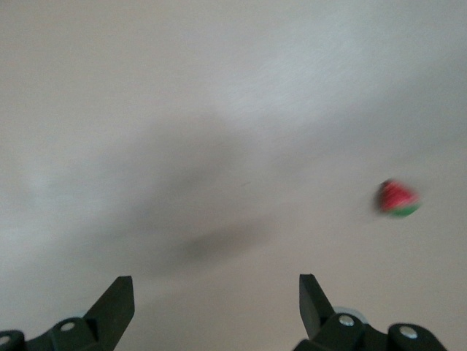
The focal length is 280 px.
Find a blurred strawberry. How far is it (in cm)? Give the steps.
Pixel: (398, 197)
Edge pixels: (377, 191), (418, 208)
Span in pixels = √((418 - 377)² + (208 - 191)²) = 44 px
True span ≈ 4.8 cm
Depth = focal length × true span / span in pixels = 280 × 4.8 / 44 = 30.5 cm
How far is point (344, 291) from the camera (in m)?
0.32
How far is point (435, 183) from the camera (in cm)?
29.6
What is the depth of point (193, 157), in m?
0.29
